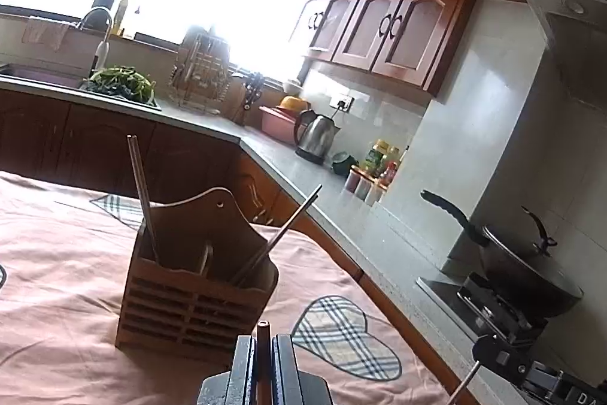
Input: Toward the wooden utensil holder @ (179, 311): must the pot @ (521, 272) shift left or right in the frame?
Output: Left.
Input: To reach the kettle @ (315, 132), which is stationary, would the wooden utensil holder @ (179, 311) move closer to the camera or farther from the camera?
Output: Farther.
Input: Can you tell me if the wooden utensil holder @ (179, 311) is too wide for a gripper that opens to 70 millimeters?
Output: Yes.
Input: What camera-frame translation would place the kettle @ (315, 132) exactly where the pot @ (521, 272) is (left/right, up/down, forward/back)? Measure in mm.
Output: Right by 292 millimeters / down by 596 millimeters / back by 1014 millimeters.
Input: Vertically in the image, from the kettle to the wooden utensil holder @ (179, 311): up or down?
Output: Down.
